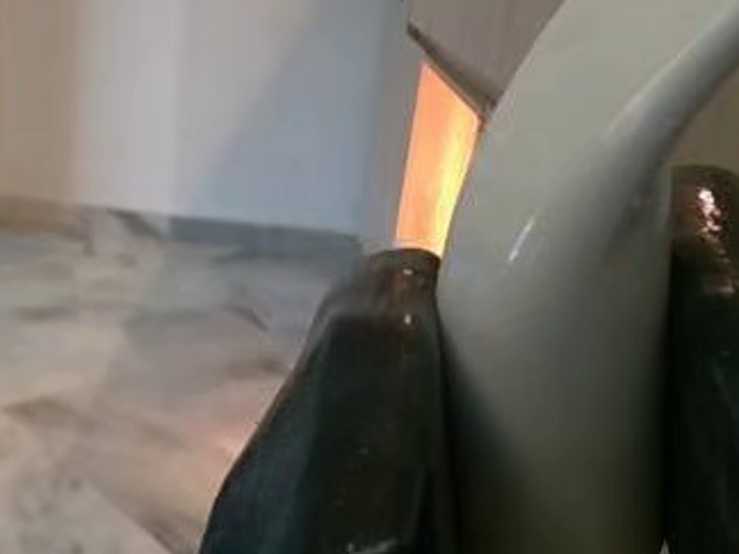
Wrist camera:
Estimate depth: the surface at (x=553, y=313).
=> 6.9 cm
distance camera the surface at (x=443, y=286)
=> 7.5 cm
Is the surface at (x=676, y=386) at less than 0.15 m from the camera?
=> yep
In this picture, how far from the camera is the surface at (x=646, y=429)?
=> 7.4 cm
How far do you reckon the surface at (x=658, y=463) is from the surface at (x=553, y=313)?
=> 1.7 cm
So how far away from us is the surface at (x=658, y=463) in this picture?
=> 7.5 cm
